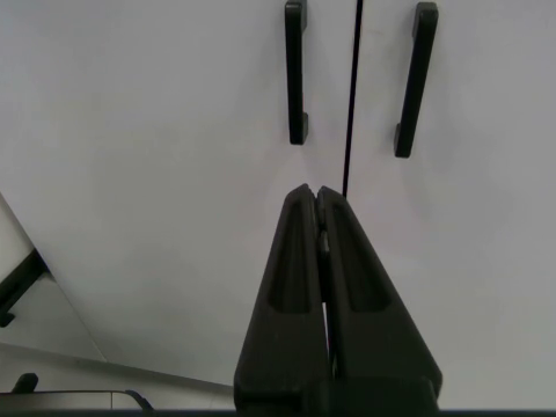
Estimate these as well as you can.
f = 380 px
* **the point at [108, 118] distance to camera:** 33.1 cm.
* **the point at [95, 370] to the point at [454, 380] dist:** 60.6 cm.
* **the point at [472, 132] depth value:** 27.3 cm.
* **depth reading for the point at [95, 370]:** 68.5 cm.
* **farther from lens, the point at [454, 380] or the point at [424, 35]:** The point at [454, 380].
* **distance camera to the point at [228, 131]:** 31.3 cm.
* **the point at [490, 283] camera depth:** 36.2 cm.
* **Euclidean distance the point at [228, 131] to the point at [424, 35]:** 16.4 cm.
